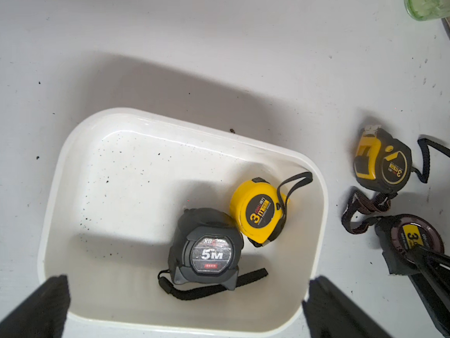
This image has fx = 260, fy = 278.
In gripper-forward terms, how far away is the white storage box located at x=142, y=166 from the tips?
Roughly 17.1 centimetres.
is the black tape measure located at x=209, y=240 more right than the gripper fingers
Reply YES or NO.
YES
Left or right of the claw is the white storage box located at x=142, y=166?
Confirmed: left.
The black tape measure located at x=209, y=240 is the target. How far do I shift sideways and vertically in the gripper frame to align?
Go 2.0 centimetres to the right and 10.4 centimetres down.
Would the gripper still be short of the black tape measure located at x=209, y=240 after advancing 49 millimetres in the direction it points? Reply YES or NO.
YES
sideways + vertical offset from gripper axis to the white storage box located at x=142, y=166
To line the gripper up with the white storage box located at x=142, y=166 in its own frame, it should move 4.9 centimetres to the left and 6.0 centimetres down.
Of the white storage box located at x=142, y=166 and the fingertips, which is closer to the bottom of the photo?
The fingertips are closer to the bottom edge than the white storage box located at x=142, y=166.
